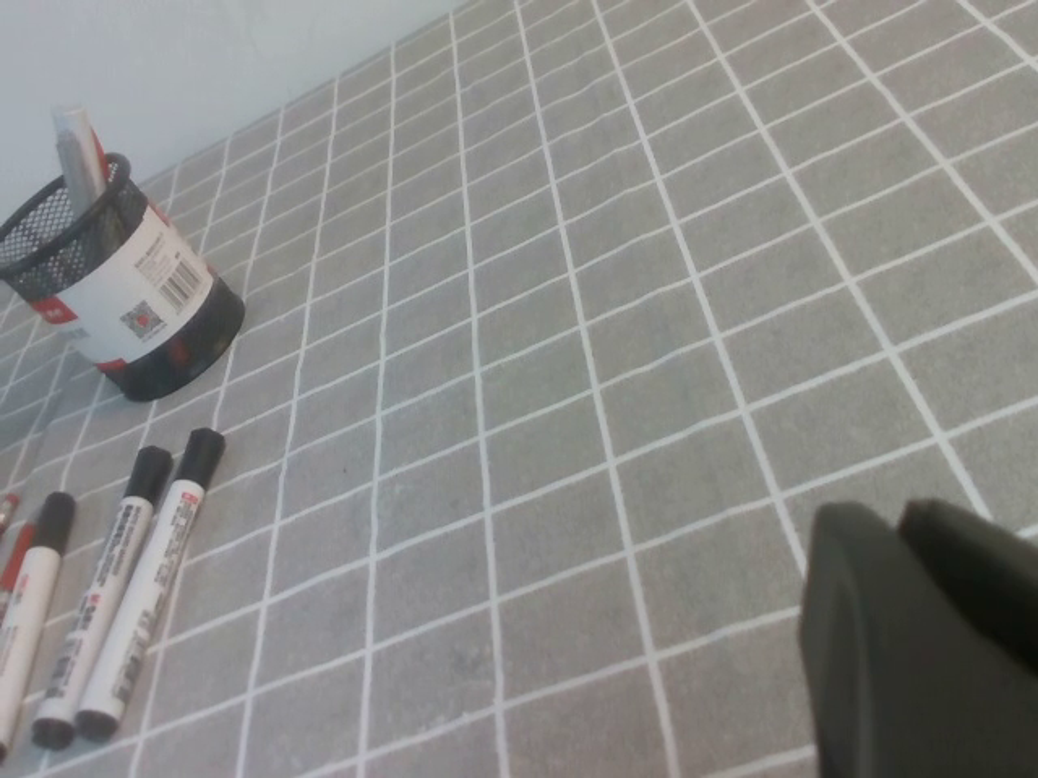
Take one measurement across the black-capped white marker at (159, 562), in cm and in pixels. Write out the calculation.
Real size ≈ 14.3 cm
Endpoints: (90, 737), (212, 432)
Size in the image = sqrt((212 - 90)^2 + (737 - 432)^2) = 328 px
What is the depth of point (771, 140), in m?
0.414
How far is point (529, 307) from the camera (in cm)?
42.0
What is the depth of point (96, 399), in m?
0.553
